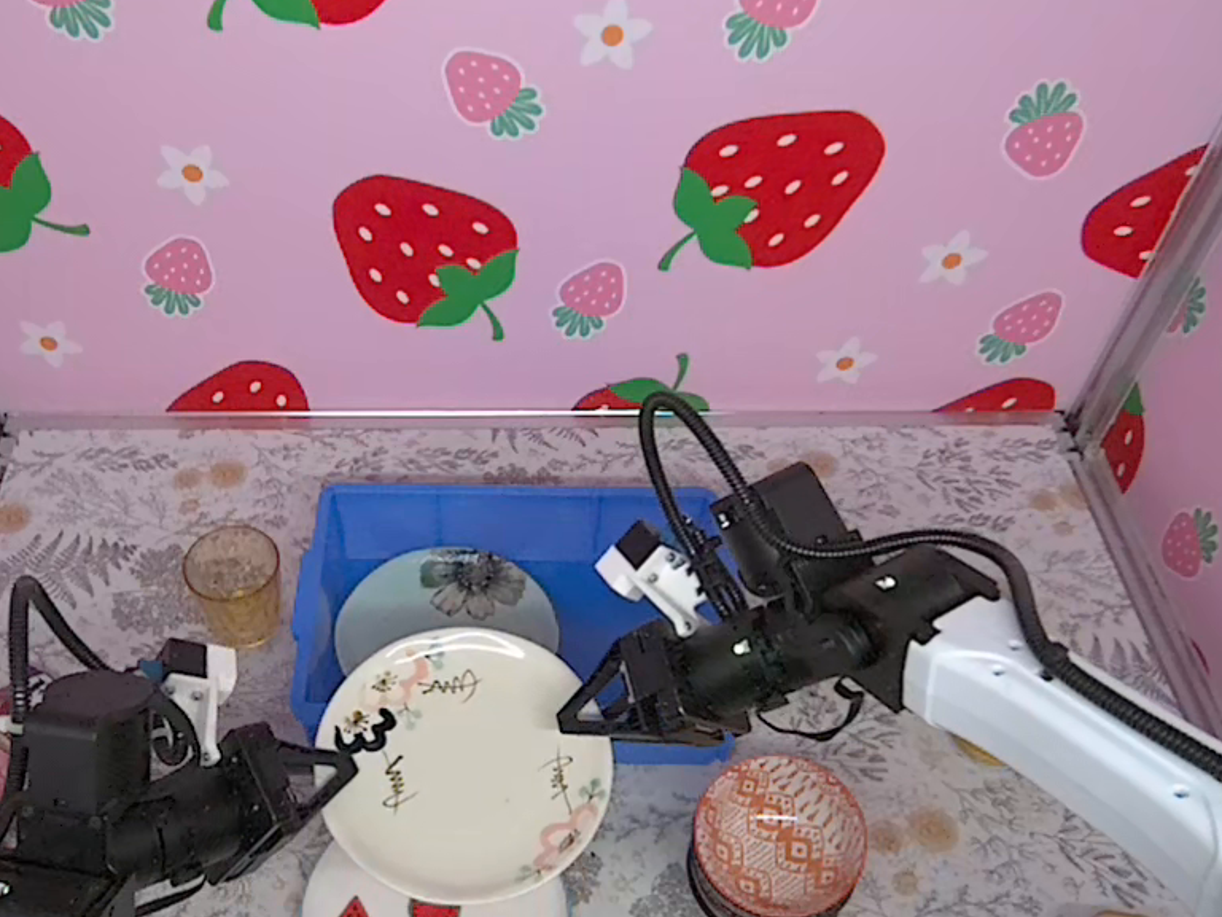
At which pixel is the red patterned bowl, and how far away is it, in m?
(778, 838), 0.861 m
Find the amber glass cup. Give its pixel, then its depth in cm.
(237, 588), 97.7 cm
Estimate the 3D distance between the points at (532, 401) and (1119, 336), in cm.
60.4
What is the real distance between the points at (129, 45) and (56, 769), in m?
0.642
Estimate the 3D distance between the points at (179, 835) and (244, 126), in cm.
63.8
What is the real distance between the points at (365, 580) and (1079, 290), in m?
0.765
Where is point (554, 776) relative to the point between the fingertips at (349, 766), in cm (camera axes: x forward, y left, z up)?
0.1, -13.8, -0.7
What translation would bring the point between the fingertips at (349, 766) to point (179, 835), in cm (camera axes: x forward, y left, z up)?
-11.8, 8.4, -1.5
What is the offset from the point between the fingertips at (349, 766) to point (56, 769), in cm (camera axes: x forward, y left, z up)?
-18.0, 13.2, 3.5
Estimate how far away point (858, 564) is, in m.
0.673
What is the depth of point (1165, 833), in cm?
49.1
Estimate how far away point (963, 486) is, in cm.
119.3
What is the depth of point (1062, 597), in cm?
110.0
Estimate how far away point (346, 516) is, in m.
1.075
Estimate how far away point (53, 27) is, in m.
0.946
